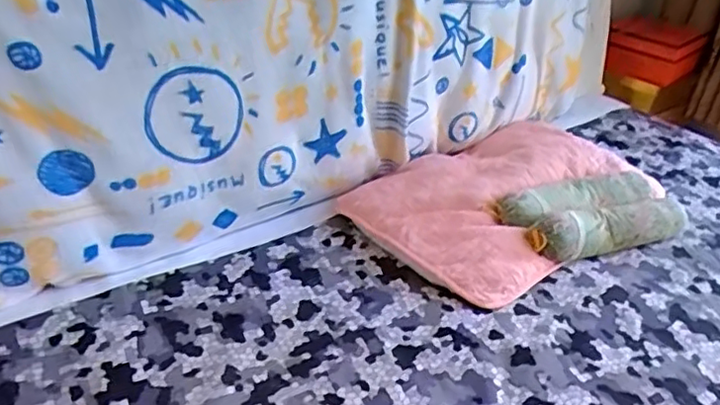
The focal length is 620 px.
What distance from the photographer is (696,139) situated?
1689 millimetres

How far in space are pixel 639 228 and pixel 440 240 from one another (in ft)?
1.370

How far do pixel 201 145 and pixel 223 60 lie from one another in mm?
146

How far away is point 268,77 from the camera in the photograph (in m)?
1.072

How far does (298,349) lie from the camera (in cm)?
93.9

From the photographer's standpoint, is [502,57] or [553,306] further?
[502,57]

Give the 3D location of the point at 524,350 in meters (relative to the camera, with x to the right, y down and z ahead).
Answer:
(0.254, 0.228, 0.958)

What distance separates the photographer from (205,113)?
1.021 meters

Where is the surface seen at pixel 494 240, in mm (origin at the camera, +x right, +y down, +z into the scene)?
(243, 69, 1127)

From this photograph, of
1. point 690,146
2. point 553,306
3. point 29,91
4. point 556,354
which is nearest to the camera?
point 29,91

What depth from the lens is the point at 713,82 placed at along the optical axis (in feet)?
6.830

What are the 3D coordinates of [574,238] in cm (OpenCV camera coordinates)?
(39.0, 6.6, 112.9)

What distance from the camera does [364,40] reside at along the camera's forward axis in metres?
1.162

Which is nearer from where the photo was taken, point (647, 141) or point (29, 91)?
point (29, 91)

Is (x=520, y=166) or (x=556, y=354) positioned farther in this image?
(x=520, y=166)

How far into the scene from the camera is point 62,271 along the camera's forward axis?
97.5cm

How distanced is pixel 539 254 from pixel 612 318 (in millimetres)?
162

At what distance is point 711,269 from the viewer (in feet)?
3.859

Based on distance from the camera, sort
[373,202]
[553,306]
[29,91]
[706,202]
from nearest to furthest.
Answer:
[29,91], [553,306], [373,202], [706,202]

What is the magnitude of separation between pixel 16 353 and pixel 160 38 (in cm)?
49.6

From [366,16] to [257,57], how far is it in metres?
0.239

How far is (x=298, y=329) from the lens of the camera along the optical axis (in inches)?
38.37

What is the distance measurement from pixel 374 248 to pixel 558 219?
337 millimetres
